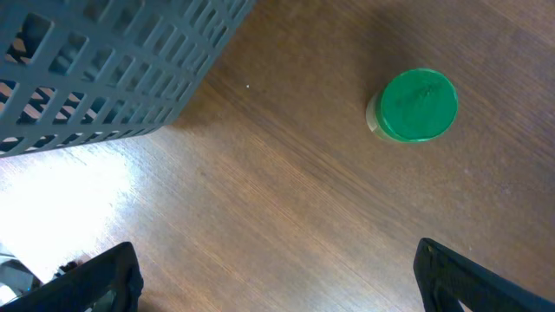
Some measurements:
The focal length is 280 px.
**Question:** Which half of the picture would contain the green-lidded jar, right or left, after a flip that keeps the top and bottom edges where they are?
**Answer:** left

**Question:** Shifting the gripper to the camera's left: is that moving closer to the green-lidded jar?
**Answer:** no

